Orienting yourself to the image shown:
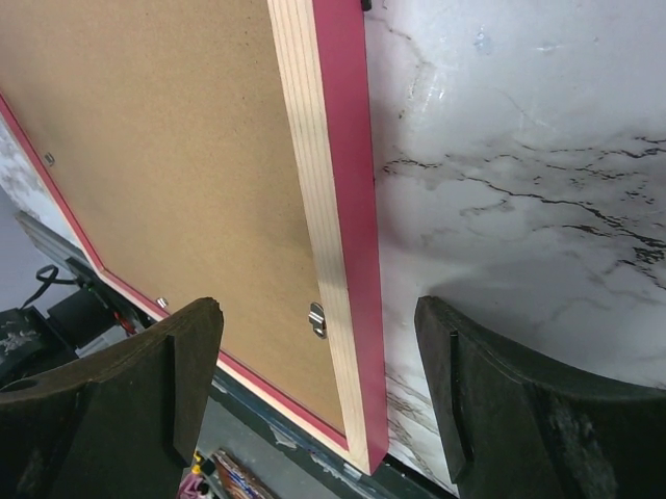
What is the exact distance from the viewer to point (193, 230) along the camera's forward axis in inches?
8.69

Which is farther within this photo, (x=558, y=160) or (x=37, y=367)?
(x=37, y=367)

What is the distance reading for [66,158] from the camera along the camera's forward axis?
0.963 ft

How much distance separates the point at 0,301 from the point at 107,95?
2.253ft

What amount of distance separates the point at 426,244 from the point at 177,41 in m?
0.113

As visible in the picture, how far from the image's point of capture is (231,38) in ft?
0.415

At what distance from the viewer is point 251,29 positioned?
0.120 meters

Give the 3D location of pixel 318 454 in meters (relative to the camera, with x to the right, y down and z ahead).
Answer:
(-0.014, 0.170, 0.339)

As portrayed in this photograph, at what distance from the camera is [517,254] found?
11.6cm

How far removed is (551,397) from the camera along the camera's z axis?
60 mm

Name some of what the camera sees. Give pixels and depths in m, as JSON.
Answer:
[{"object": "panel", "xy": [157, 156], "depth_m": 0.200}]

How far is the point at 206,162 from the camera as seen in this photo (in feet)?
0.573

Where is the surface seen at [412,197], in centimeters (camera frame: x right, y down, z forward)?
(2.4, -1.7, 12.8)

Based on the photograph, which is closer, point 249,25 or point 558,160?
point 558,160

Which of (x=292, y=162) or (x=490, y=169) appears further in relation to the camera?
(x=292, y=162)

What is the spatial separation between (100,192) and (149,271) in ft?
0.222

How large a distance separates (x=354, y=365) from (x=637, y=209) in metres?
0.115

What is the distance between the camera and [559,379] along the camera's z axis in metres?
0.073
